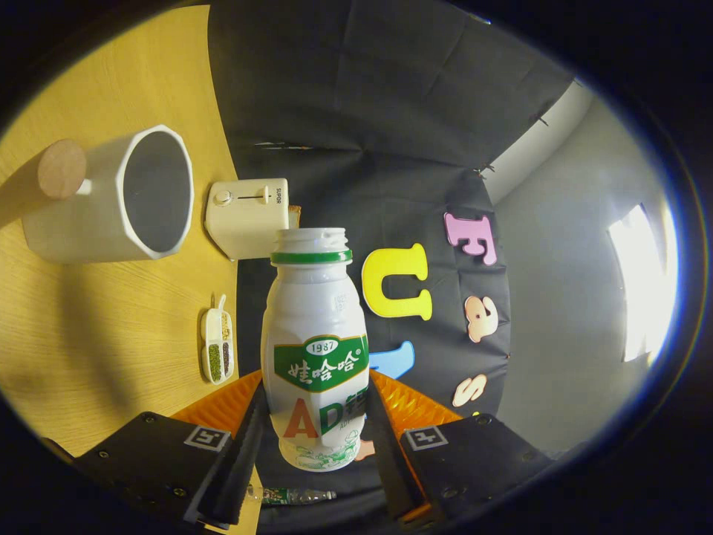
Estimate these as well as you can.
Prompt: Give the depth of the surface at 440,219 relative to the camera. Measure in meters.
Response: 1.250 m

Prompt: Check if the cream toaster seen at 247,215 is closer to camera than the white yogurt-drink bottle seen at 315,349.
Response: no

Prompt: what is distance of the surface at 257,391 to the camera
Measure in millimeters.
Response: 104 mm

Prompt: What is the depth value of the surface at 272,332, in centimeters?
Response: 10.1 cm

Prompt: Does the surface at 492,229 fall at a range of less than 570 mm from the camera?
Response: no

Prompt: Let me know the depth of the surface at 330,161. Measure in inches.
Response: 44.7 in

